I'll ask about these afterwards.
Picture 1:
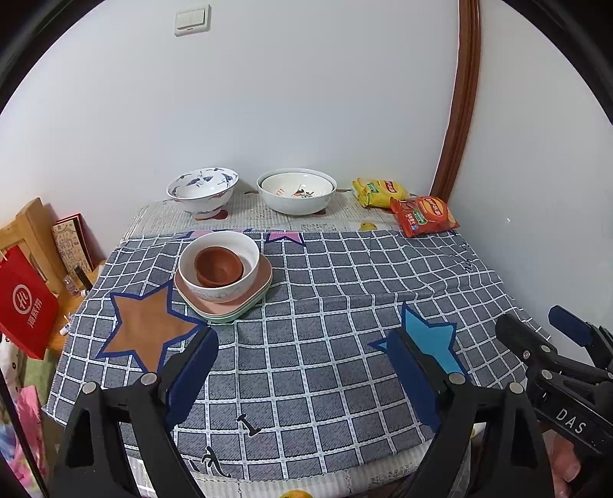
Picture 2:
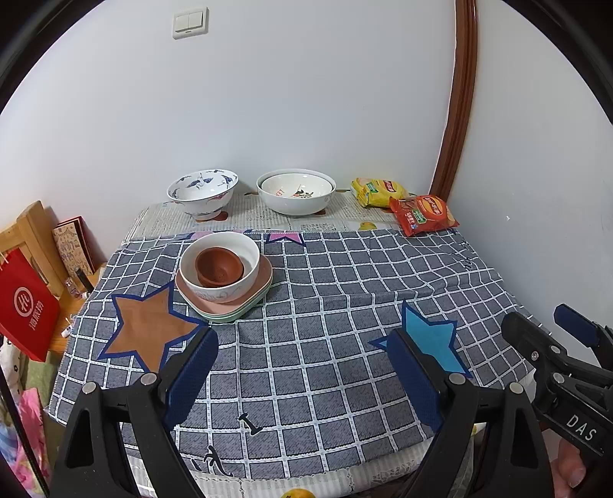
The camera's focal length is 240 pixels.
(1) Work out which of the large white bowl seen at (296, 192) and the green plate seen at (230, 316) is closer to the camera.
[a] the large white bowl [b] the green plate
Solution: [b]
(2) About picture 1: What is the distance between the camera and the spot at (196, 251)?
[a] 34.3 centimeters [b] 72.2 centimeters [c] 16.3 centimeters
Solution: [a]
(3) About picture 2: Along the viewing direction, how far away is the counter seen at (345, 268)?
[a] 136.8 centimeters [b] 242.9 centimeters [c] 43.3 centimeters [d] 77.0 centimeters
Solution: [c]
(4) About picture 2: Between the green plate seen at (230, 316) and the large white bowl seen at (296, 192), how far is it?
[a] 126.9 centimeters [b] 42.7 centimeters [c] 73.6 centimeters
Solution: [b]
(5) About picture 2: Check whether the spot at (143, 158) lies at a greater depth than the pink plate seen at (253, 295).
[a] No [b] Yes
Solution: [b]
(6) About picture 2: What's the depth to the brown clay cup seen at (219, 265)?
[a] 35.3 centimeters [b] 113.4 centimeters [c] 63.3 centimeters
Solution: [a]
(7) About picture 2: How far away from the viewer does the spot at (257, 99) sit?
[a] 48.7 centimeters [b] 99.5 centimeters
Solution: [a]
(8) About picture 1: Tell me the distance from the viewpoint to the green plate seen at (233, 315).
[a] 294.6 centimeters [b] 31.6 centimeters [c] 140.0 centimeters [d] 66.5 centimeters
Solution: [b]
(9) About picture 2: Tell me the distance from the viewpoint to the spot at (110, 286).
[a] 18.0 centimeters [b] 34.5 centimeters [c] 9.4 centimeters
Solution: [b]
